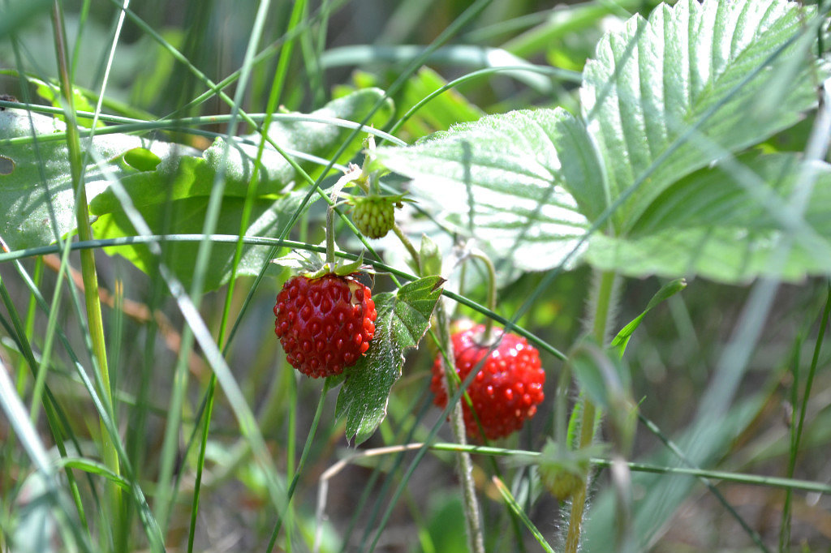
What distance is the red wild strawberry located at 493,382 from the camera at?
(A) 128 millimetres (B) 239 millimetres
(A) 128 millimetres
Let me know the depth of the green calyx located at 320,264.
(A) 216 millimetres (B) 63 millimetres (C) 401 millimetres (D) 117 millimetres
(D) 117 millimetres
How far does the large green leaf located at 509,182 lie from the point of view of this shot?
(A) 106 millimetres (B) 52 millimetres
(A) 106 millimetres
